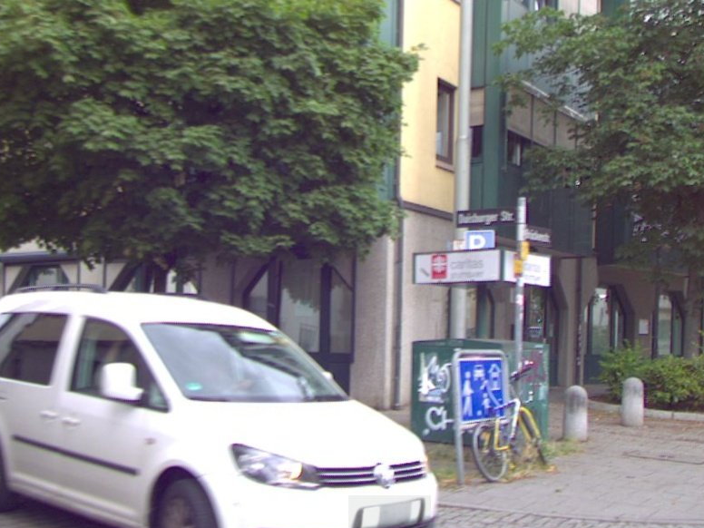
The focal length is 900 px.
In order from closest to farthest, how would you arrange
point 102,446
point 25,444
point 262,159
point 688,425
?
point 102,446 → point 25,444 → point 262,159 → point 688,425

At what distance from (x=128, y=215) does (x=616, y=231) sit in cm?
1567

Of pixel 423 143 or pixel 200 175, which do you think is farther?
pixel 423 143

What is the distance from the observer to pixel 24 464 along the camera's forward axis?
651cm

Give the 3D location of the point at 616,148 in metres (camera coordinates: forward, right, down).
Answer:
(16.28, 4.52, -1.90)

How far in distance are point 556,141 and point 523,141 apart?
1.40 metres

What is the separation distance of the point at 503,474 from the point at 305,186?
15.7ft

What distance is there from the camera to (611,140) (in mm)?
16282

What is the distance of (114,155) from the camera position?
11.0m

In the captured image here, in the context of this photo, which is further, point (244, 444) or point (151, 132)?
point (151, 132)

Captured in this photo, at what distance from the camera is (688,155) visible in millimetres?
14561

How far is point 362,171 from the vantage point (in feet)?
41.7

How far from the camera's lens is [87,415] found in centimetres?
598

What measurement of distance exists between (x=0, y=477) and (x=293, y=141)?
611cm

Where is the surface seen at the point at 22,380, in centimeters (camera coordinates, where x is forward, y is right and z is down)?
(673, -255, 86)

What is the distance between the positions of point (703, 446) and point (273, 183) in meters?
6.48

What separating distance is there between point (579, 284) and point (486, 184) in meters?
6.56

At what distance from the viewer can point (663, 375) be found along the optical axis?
51.5 ft

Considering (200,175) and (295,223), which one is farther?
(200,175)

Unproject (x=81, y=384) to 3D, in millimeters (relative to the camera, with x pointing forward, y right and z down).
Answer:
(6244, -1939, 824)

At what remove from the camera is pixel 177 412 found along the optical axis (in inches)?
212

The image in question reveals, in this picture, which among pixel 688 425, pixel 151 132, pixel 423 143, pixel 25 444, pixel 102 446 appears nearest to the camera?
pixel 102 446

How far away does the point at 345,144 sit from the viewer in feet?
39.0
